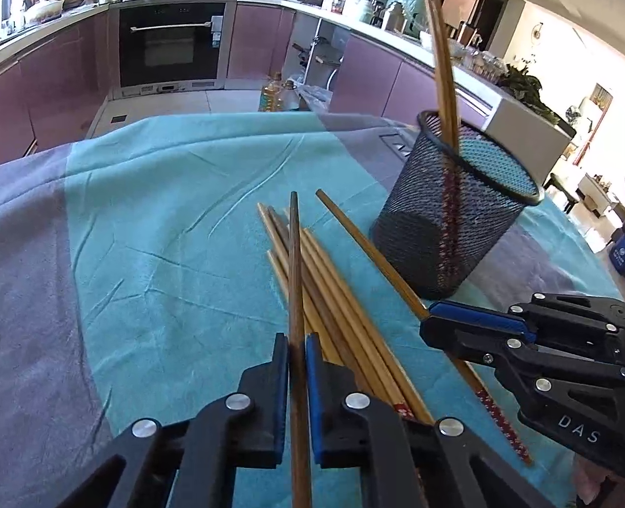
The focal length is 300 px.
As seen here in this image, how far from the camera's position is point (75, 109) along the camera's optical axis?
1027 millimetres

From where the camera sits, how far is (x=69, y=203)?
0.489ft

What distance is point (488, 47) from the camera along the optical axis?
291.7cm

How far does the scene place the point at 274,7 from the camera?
1.583 meters

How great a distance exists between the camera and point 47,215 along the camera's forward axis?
0.139 meters

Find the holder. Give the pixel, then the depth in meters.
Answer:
(439, 242), 0.152 meters

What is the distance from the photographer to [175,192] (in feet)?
0.586

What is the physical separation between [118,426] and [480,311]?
170 millimetres

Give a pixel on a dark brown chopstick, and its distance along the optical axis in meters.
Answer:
[295, 267], 0.145 meters

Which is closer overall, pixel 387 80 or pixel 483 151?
pixel 483 151

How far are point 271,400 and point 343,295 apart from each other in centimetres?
8.8

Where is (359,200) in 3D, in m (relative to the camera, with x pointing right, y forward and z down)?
(0.035, 0.221, -0.040)

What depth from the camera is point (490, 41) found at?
2.850 metres

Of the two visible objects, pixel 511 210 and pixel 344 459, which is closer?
pixel 344 459

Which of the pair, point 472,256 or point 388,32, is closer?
point 472,256

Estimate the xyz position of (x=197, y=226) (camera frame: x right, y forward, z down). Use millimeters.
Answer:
(-66, 166, -16)

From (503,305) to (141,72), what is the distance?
2.351m

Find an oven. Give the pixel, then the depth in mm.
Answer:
(172, 44), 1559 mm

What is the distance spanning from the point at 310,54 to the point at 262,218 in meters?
1.698

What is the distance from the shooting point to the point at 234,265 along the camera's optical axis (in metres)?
0.156
